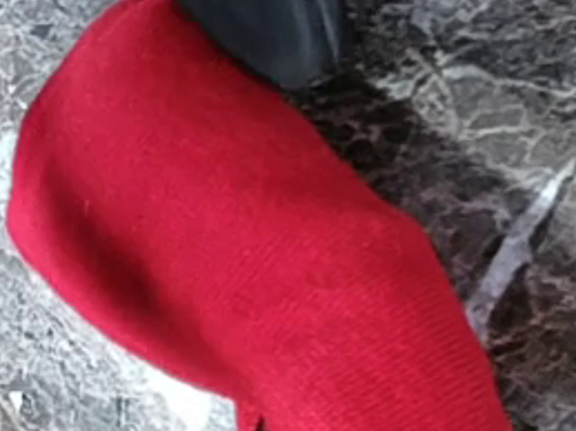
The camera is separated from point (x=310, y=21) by 0.08 meters.
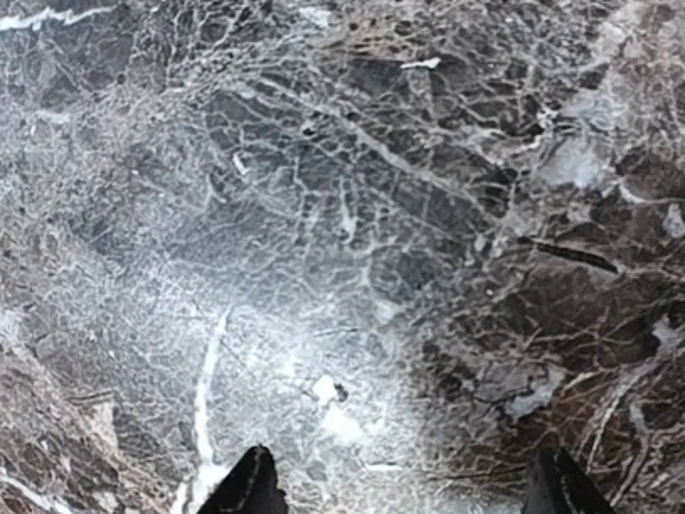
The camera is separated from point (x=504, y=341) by 0.12 meters.
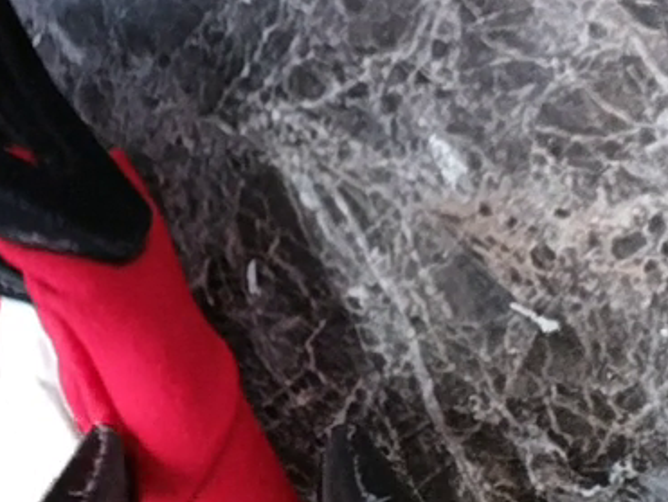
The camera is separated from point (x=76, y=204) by 0.08 meters.
